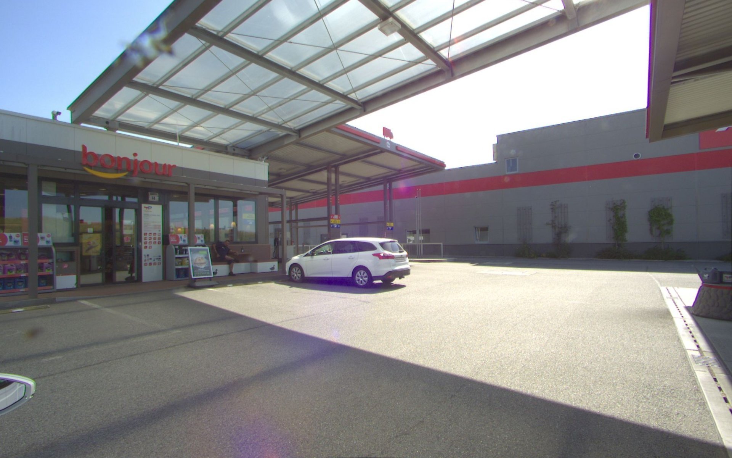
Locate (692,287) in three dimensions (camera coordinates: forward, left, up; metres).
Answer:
(11.72, -10.22, -1.54)

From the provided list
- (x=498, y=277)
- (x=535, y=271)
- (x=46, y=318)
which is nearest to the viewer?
(x=46, y=318)

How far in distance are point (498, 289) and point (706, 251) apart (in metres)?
19.1

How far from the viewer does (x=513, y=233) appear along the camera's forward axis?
28294mm

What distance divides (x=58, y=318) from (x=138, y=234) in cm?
523

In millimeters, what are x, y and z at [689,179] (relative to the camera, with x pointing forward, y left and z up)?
(22285, -19253, 3226)

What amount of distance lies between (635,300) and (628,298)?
0.25m

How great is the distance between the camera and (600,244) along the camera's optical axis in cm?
2489

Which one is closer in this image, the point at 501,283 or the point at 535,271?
the point at 501,283

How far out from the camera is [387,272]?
36.1 feet

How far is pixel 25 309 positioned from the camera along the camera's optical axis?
24.9ft

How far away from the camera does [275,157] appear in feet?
68.7

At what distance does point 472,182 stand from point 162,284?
81.1ft

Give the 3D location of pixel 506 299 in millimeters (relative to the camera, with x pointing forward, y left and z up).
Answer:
(9404, -3518, -1522)

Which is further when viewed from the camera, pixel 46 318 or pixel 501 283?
pixel 501 283

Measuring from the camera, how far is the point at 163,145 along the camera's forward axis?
40.4 feet

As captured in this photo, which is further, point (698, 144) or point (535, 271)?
point (698, 144)

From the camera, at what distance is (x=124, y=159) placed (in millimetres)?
9838

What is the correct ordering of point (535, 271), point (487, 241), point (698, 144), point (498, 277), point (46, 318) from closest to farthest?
point (46, 318) → point (498, 277) → point (535, 271) → point (698, 144) → point (487, 241)

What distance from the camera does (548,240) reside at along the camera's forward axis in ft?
88.0

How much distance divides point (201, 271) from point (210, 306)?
11.3 ft

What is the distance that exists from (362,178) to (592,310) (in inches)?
832

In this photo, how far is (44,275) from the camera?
965 centimetres
